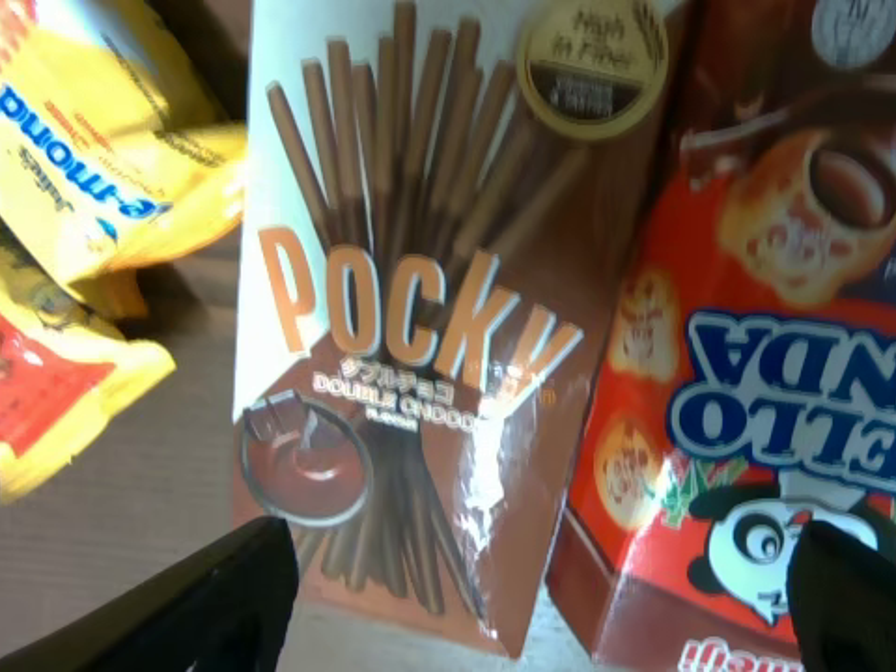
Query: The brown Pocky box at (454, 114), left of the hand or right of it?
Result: Left.
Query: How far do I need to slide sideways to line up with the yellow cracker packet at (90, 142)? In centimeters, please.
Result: Left by 8.6 centimeters.
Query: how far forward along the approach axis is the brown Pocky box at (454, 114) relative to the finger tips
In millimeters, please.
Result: Approx. 40 millimeters.
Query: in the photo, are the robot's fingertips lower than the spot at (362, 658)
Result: No.
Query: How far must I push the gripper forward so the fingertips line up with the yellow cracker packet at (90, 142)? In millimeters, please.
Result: Approx. 51 millimeters.
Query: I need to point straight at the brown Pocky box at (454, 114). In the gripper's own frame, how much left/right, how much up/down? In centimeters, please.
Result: Left by 1.3 centimeters; up by 6.1 centimeters.
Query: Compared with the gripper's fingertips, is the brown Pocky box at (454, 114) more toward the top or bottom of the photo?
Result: Top.
